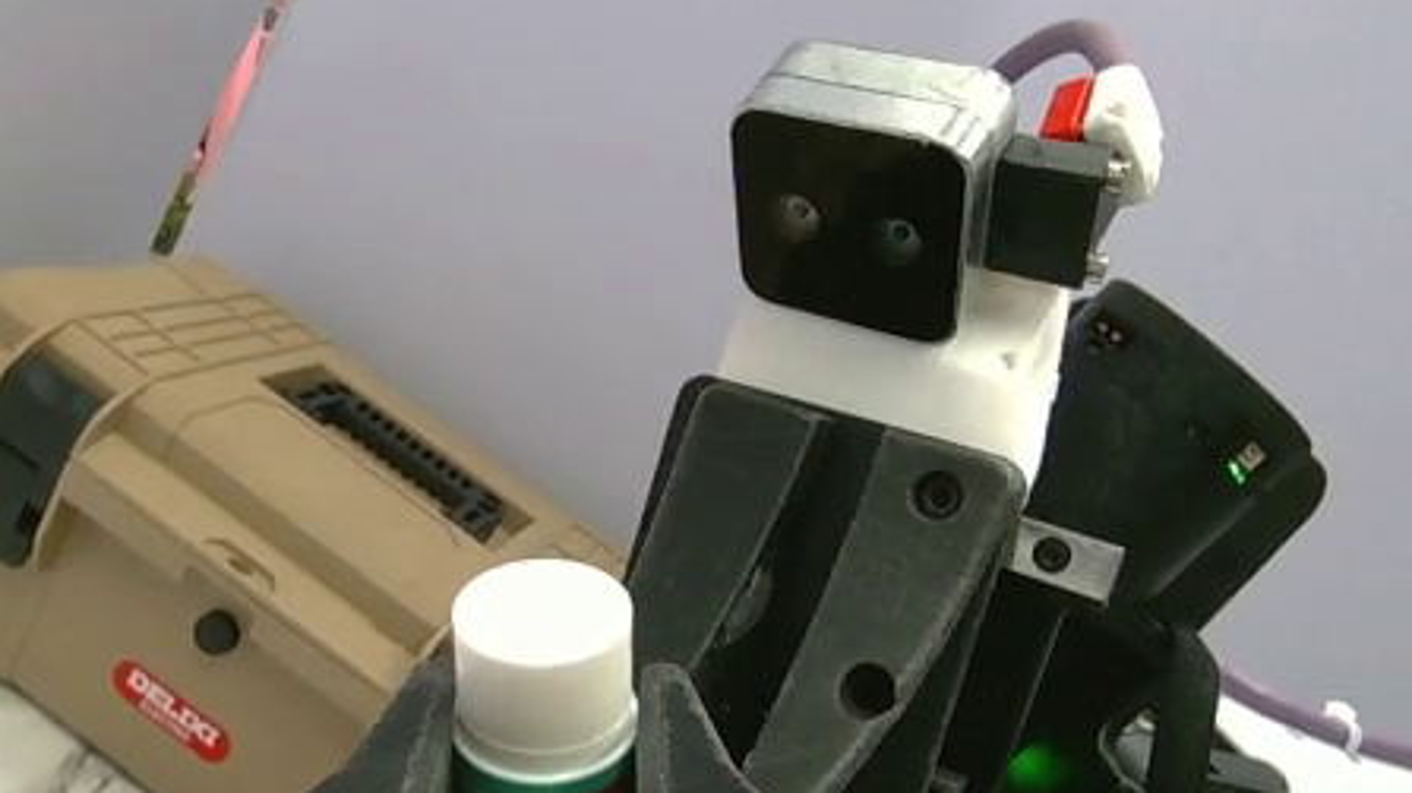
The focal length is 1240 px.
**Question:** Before I do anything, I need to know how wide the small round white cap at [544, 623] is.
**Answer:** Approximately 1.7 centimeters.

